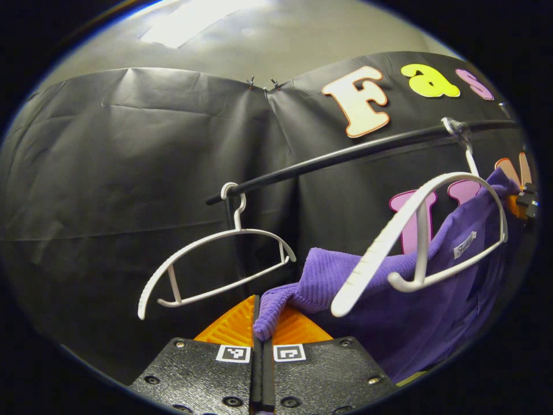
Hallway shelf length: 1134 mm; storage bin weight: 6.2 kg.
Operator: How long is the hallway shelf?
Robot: 1134 mm
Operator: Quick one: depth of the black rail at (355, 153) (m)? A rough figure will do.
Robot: Approx. 0.20 m
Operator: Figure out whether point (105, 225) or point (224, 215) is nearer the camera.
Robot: Point (105, 225)
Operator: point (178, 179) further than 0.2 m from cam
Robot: Yes
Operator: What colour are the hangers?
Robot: The hangers are white.
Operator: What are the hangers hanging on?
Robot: A dark rail.
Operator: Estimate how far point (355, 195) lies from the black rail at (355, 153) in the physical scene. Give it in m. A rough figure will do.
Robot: Approx. 0.39 m
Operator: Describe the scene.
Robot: A fisheye view shows two hangers on a dark rail in front of a black backdrop with colourful letters. A gripper at the bottom holds part of a purple ribbed garment, which extends to the right by one of the hangers.
